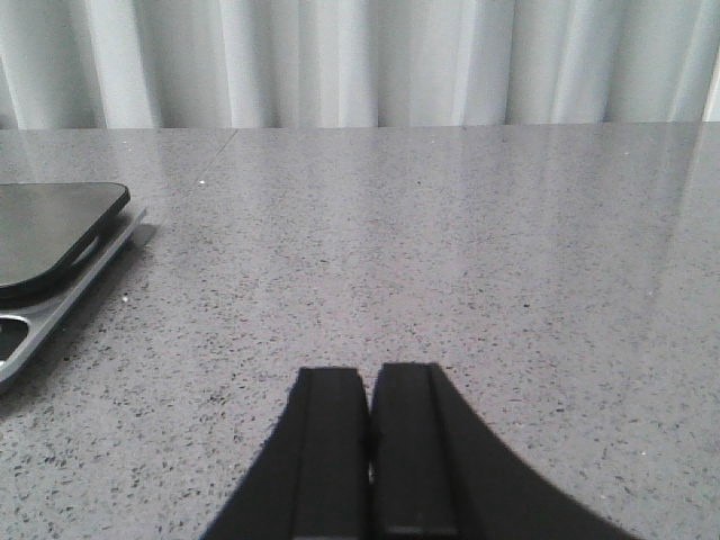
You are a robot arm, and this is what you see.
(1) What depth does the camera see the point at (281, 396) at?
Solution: Depth: 23.9 cm.
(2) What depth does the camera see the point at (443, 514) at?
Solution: Depth: 7.2 cm.
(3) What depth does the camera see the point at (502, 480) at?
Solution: Depth: 7.0 cm.
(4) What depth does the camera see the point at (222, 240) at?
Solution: Depth: 38.4 cm.
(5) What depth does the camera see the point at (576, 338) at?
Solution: Depth: 27.5 cm.
